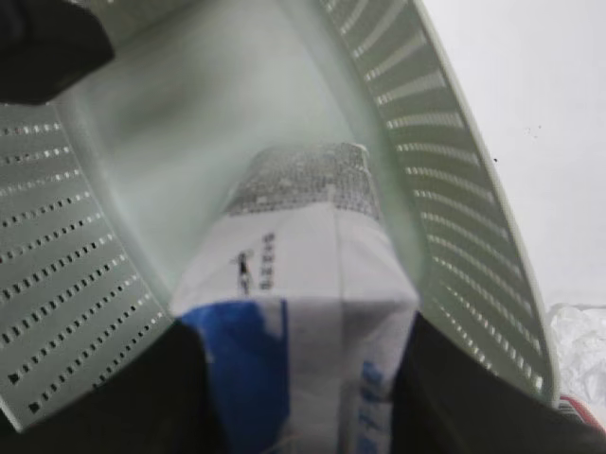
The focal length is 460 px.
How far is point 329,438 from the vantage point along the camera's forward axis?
85mm

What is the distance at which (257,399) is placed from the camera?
8.1cm

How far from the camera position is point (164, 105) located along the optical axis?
9.46 inches

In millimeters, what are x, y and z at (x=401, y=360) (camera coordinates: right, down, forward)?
(16, 26, 79)

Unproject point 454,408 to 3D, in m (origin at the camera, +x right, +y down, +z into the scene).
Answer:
(0.020, 0.027, 0.064)

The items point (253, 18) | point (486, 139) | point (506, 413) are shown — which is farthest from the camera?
point (486, 139)

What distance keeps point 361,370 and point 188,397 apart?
0.029 metres

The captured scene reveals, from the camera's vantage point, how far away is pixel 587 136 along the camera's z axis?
250 mm

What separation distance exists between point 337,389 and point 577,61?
0.238 meters

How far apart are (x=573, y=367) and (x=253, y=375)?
26.2 centimetres

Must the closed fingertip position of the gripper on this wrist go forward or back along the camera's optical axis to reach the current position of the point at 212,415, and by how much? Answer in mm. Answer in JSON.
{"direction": "back", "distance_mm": 36}

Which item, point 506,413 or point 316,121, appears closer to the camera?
point 506,413

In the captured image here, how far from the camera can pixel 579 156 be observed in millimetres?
253

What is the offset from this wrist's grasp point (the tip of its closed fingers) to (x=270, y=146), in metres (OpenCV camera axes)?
(-0.017, -0.059, 0.120)

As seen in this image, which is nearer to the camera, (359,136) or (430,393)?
(430,393)

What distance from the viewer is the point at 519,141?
0.252m

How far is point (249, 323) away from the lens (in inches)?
2.97

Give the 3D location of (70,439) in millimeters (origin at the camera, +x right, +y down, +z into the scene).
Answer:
(-29, 28, 57)

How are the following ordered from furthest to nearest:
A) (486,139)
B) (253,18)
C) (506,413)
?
1. (486,139)
2. (253,18)
3. (506,413)

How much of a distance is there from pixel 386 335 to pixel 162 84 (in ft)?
0.657

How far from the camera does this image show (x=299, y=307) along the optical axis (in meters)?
0.074

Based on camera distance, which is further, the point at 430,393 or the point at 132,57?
the point at 132,57

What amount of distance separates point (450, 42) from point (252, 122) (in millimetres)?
111

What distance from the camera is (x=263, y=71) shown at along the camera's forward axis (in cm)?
23.4

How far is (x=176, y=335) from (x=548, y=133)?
0.234 m

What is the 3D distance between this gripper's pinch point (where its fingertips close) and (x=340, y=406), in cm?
4.1

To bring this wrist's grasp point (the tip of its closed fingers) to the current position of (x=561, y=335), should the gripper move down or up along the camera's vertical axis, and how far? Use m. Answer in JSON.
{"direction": "down", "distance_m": 0.047}
